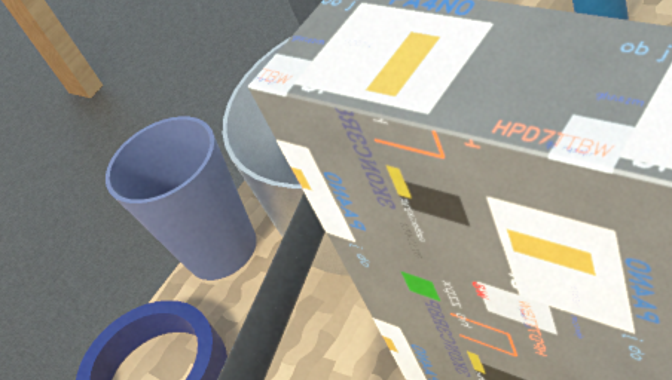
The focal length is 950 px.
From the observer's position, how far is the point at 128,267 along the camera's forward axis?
6.266 feet

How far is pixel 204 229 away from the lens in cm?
64.3

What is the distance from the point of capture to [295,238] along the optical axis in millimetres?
543

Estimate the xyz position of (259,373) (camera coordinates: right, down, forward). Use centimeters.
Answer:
(-3.8, 9.1, 47.6)

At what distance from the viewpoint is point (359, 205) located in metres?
0.321

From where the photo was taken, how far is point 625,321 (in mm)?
280

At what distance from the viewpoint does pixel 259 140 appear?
0.694 m

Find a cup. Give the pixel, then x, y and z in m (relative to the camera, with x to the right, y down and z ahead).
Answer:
(192, 210), at (-0.093, 0.013, 0.627)

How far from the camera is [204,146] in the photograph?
66.7 centimetres

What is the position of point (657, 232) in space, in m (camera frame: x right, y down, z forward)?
(0.082, 0.011, 0.237)

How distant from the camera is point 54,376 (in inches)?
70.16
